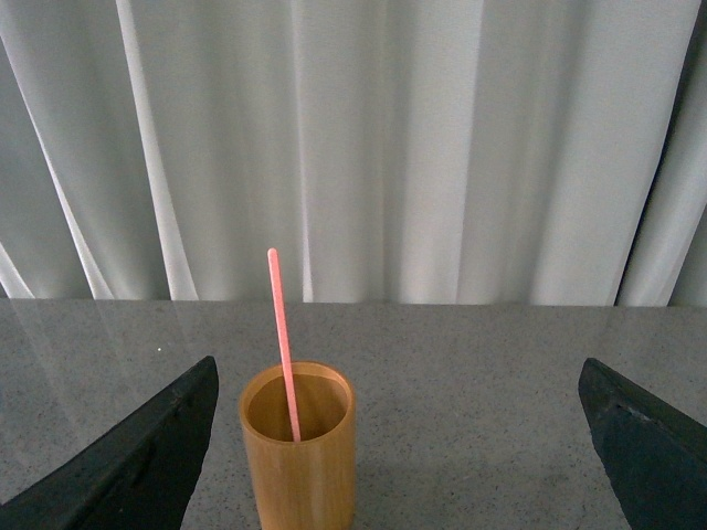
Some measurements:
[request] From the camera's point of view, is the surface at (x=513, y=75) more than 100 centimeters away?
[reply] No.
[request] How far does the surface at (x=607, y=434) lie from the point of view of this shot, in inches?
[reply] 3.5
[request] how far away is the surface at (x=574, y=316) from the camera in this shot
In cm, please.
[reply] 61.0
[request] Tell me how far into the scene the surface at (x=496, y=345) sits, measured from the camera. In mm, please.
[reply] 558
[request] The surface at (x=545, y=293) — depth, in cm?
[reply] 63.5
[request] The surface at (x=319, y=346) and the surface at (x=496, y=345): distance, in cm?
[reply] 22.5
